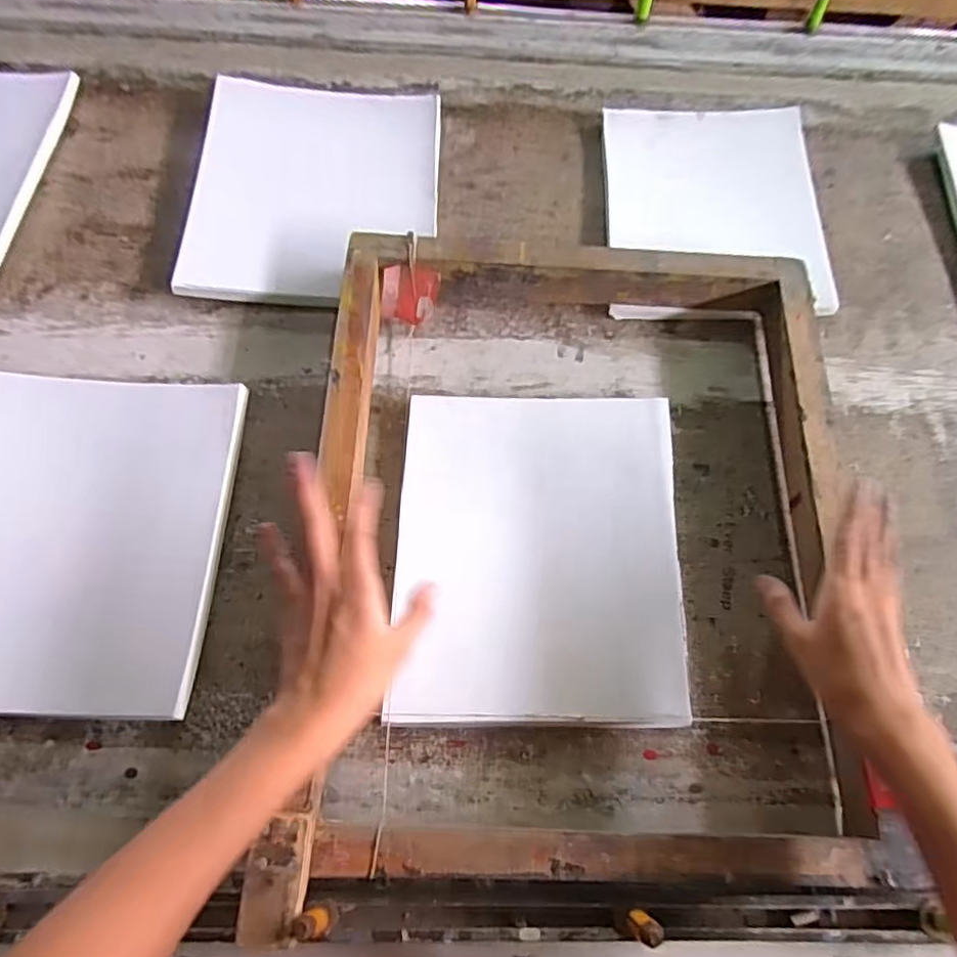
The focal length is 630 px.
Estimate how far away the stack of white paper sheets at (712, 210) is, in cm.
62.6
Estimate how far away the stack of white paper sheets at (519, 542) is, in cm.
49.1
